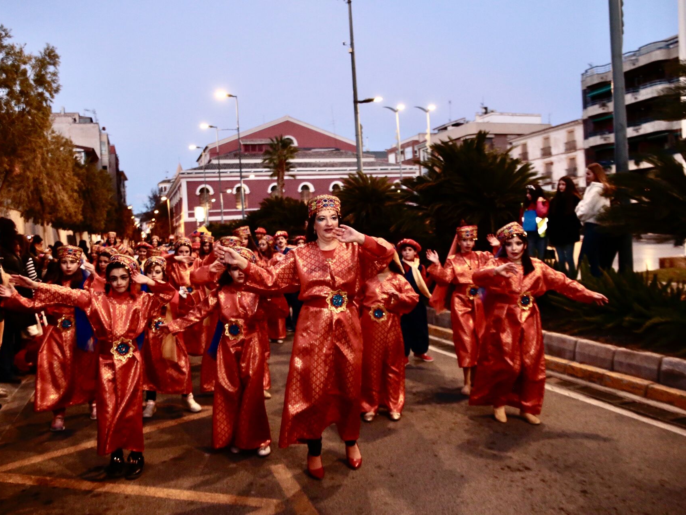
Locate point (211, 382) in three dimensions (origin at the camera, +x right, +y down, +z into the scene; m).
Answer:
(-1.33, 1.26, 6.17)

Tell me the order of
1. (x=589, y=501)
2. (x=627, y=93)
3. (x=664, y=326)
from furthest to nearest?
(x=627, y=93)
(x=664, y=326)
(x=589, y=501)

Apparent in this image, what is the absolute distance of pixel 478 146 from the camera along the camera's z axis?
11.2 meters

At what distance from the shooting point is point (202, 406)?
687 centimetres

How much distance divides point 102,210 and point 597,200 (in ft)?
122

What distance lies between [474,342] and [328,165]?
52.9 m

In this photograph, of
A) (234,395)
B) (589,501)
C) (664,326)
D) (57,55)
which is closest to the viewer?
(589,501)

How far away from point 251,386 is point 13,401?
13.1 ft

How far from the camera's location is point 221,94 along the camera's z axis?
34.2m

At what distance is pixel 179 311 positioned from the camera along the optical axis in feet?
27.1

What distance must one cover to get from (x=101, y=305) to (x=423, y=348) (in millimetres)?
4571

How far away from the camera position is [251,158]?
199 ft

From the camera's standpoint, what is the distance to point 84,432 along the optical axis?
6025 mm

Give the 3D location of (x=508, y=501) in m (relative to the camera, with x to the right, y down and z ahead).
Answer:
(1.08, 1.59, 4.02)

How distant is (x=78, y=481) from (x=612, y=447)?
4.21m

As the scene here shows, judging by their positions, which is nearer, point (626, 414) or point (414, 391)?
point (626, 414)

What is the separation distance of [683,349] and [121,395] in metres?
5.37

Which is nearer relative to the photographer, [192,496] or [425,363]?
[192,496]

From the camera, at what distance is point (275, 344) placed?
10.3m

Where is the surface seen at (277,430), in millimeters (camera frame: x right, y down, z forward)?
(-621, 1629, 5771)

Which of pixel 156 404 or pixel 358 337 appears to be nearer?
pixel 358 337

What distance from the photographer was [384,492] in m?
4.24

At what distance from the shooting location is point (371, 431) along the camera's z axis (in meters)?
5.61
